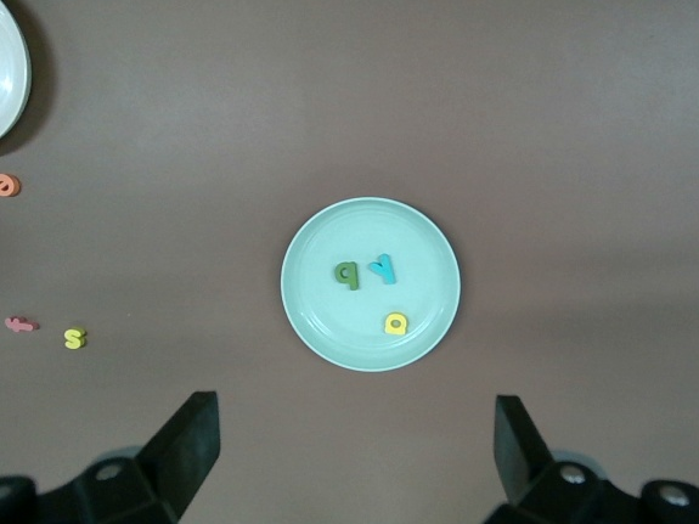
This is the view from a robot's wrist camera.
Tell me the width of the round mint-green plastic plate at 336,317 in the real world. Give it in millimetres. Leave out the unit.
199
